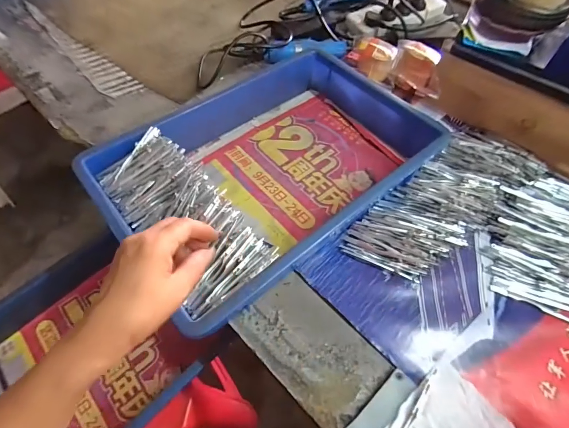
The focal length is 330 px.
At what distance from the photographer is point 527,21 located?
1.609 ft

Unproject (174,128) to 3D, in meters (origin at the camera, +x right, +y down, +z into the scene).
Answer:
(-0.163, -0.127, 0.490)

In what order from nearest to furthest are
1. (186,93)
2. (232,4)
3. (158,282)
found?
(158,282)
(186,93)
(232,4)

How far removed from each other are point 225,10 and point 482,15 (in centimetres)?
57.1

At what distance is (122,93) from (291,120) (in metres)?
0.326

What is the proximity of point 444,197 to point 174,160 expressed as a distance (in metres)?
0.376

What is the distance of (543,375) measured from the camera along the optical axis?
36.9 centimetres

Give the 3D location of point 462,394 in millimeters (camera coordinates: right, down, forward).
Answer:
(186, 188, 346)

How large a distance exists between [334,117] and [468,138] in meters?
0.231

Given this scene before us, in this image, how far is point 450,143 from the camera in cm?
55.3

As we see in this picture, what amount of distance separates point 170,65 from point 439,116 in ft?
1.722

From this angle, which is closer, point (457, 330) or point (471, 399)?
point (471, 399)

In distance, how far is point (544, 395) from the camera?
0.357m

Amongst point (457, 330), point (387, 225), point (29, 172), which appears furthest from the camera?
point (29, 172)

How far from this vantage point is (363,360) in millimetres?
369

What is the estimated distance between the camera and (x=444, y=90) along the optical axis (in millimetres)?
592

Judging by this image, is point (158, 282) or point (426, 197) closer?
point (158, 282)

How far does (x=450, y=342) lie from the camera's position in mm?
375

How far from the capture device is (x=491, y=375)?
1.216ft

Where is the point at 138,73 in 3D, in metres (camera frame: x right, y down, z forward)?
(-0.289, -0.276, 0.654)

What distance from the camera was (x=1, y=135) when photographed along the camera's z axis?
1447 mm

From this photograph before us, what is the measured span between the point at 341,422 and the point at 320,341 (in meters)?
0.080

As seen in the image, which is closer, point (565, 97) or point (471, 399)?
point (471, 399)
